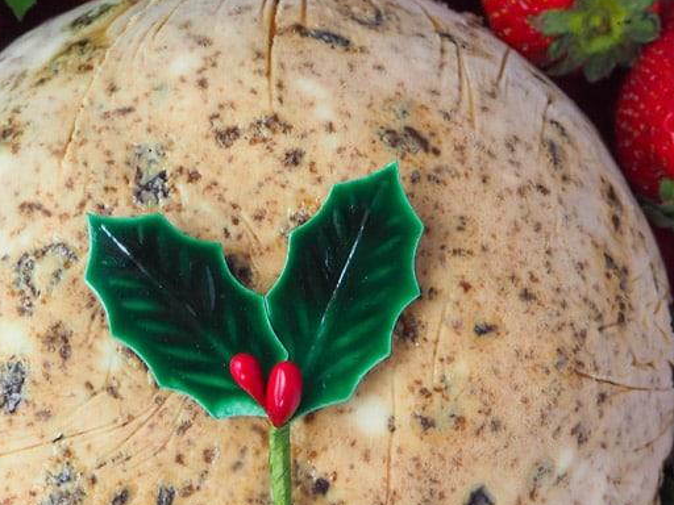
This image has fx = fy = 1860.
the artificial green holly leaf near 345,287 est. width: 0.9 inches.
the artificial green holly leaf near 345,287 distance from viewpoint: 13.1 inches.
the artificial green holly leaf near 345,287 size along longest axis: 1.9 inches.
